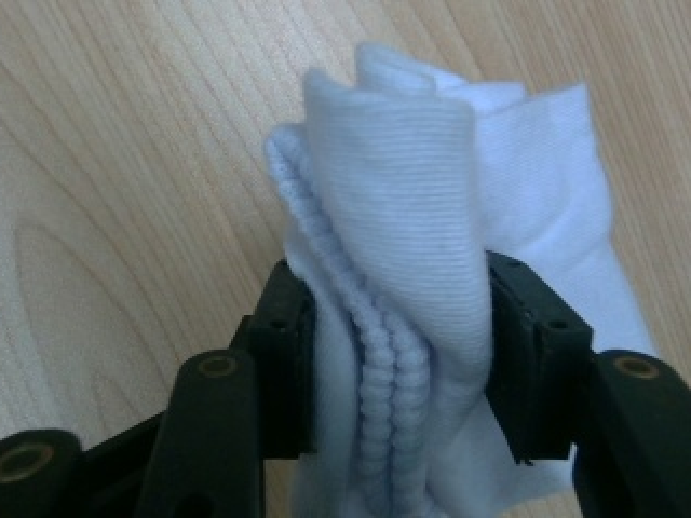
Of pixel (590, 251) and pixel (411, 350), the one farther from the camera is pixel (590, 251).
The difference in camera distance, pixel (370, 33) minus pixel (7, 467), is 6.8cm.
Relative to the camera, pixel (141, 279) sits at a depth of 11.2cm.
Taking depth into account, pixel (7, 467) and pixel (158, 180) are 7.3cm apart.
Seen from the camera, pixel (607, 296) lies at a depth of 11.1cm.
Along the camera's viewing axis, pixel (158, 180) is 11.3cm out.
